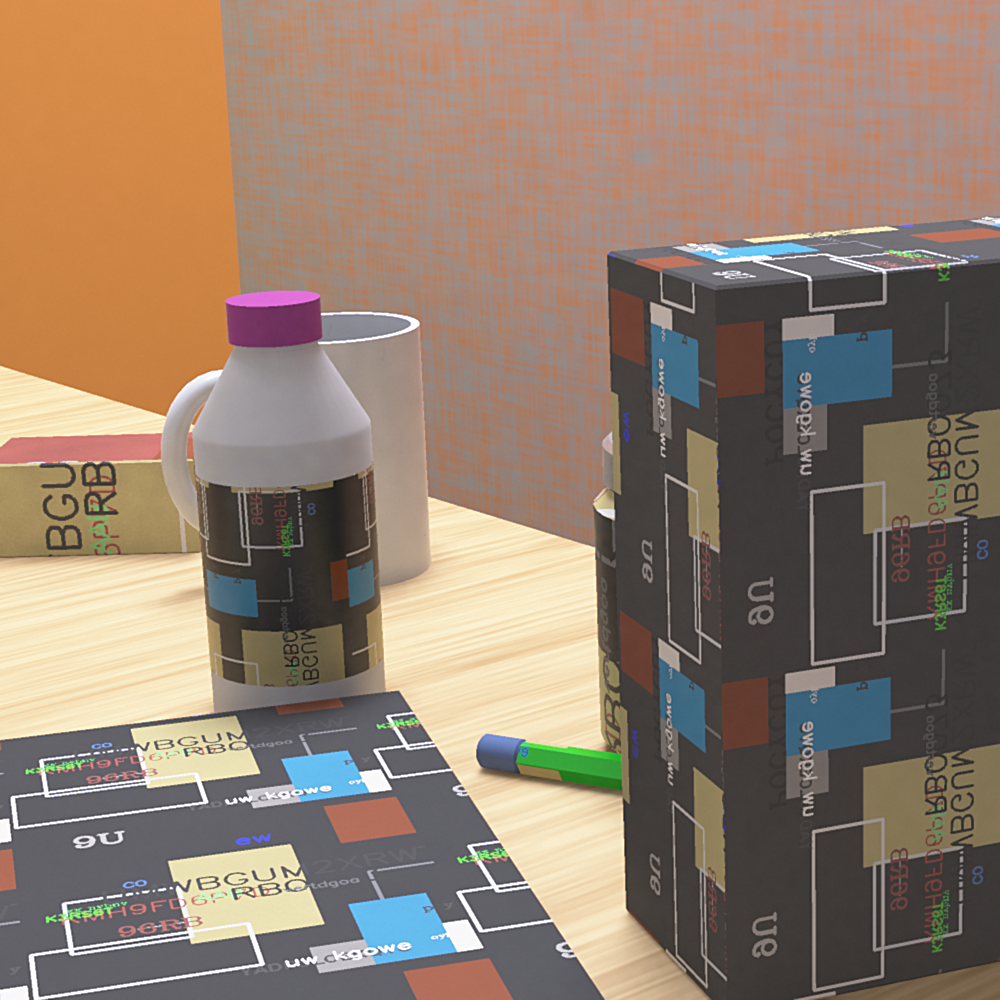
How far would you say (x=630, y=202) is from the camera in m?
1.146

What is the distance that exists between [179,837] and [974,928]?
213 millimetres

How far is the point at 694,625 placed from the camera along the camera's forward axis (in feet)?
1.616

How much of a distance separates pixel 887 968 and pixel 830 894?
2.6 cm

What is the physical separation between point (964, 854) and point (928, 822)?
1.4 cm

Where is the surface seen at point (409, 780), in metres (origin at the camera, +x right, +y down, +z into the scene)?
(-0.026, 0.080, 0.626)

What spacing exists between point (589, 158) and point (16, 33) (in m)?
2.023

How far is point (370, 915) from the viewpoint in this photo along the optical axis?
540mm

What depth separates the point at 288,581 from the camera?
0.686 metres

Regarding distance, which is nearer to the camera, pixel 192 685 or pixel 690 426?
pixel 690 426

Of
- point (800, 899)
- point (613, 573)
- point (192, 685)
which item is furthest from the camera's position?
point (192, 685)

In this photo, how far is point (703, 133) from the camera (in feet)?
3.580

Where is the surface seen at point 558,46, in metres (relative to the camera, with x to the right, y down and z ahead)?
(0.031, -0.243, 1.171)

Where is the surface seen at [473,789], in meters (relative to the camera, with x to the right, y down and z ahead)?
(-0.008, 0.085, 0.644)

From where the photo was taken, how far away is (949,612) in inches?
19.54

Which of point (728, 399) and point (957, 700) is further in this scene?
point (957, 700)

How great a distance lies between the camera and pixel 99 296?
122.64 inches

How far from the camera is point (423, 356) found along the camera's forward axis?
1.329 metres

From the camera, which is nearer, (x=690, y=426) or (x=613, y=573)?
(x=690, y=426)

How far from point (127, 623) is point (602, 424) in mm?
438

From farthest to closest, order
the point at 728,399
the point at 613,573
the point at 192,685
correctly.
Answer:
1. the point at 192,685
2. the point at 613,573
3. the point at 728,399

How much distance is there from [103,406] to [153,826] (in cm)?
64.0

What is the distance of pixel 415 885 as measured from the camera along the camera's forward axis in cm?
55.6
